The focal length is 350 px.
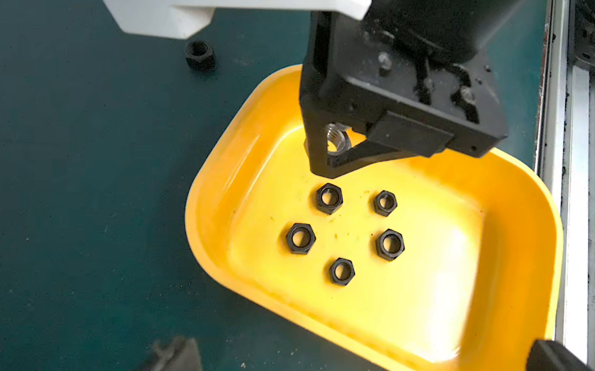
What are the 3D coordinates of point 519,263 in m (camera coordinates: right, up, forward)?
(0.172, -0.057, 0.250)

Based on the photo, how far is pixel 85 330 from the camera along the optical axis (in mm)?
265

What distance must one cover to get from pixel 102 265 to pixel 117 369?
6.5 cm

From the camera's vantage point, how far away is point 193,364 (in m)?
0.10

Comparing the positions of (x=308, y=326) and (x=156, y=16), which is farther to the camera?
(x=308, y=326)

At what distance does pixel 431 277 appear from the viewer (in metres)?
0.27

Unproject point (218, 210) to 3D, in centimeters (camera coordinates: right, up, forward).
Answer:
(-5.2, -1.5, 26.6)

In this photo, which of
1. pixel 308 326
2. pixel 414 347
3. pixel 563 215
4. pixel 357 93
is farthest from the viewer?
pixel 563 215

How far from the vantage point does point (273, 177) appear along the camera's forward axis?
29.9 centimetres

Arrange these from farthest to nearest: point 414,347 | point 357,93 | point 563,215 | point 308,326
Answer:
1. point 563,215
2. point 414,347
3. point 308,326
4. point 357,93

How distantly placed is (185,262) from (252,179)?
7.4 cm

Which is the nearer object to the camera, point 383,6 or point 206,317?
point 383,6

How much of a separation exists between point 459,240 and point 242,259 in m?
0.18

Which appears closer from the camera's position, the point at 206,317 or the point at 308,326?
the point at 308,326

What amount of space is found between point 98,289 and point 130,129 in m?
0.12

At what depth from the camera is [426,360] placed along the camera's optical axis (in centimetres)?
25.3

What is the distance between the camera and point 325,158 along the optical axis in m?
0.18

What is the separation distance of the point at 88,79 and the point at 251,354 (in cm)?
25.0

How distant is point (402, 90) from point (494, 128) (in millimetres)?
37

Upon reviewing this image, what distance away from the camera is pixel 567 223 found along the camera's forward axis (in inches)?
11.51

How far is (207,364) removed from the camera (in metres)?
0.26

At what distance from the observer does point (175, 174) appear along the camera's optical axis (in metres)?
0.30

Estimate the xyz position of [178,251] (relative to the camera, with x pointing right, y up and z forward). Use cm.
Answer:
(-8.3, -4.4, 28.2)
